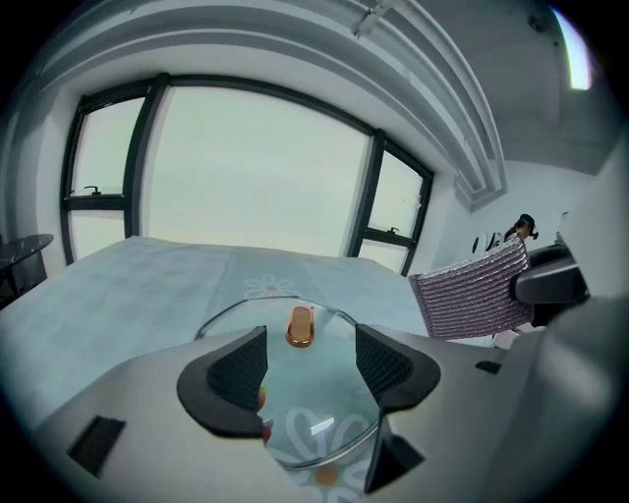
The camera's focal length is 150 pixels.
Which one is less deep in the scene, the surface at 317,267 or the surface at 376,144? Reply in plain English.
The surface at 317,267 is in front.
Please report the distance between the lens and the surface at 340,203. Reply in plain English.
1173 millimeters.
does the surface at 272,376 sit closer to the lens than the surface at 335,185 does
yes
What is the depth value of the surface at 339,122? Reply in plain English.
It's 946 millimeters away.
